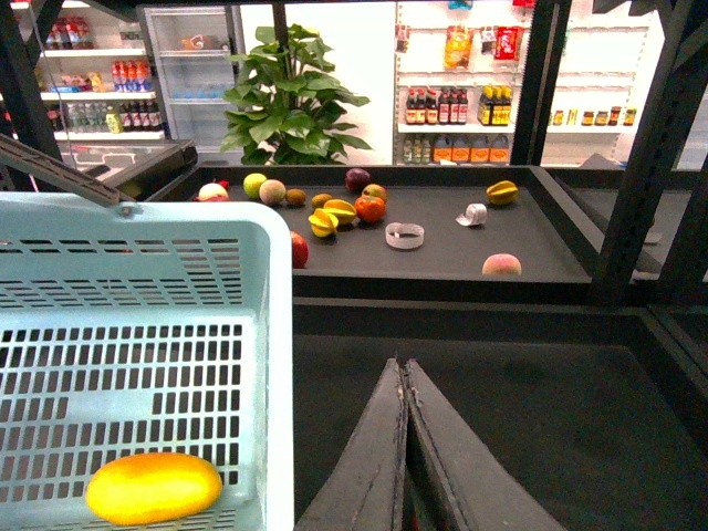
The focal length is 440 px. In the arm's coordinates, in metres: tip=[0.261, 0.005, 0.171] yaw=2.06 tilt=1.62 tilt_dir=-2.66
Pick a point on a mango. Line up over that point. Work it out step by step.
Mango: pixel (153, 486)
Where the gripper would land: below the picture
Error right in the picture ≈ -0.196 m
Error up in the picture ≈ 0.179 m
Picture right, in the arm's axes = (cos(yaw), sin(yaw)) = (cos(2.06), sin(2.06)) = (-0.470, 0.883)
Picture up, in the arm's axes = (-sin(yaw), cos(yaw)) = (-0.883, -0.470)
Move = error right × picture right + error up × picture up = -0.196 × (-0.470, 0.883) + 0.179 × (-0.883, -0.470) = (-0.066, -0.257) m
New position = tip + move = (0.261, 0.005) + (-0.066, -0.257) = (0.195, -0.252) m
Length of the move = √((-0.066)² + (-0.257)²) = 0.265 m
Already lined up (within 0.02 m)? 0.265 ≥ 0.02, so no
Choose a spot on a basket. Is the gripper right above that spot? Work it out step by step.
Basket: pixel (144, 233)
Where the gripper would land: below the picture
Error right in the picture ≈ -0.184 m
Error up in the picture ≈ 0.257 m
Picture right, in the arm's axes = (cos(yaw), sin(yaw)) = (cos(2.06), sin(2.06)) = (-0.470, 0.883)
Picture up, in the arm's axes = (-sin(yaw), cos(yaw)) = (-0.883, -0.470)
Move = error right × picture right + error up × picture up = -0.184 × (-0.470, 0.883) + 0.257 × (-0.883, -0.470) = (-0.140, -0.283) m
New position = tip + move = (0.261, 0.005) + (-0.140, -0.283) = (0.121, -0.278) m
Length of the move = √((-0.140)² + (-0.283)²) = 0.316 m
Lined up (within 0.02 m)? 0.316 ≥ 0.02, so no
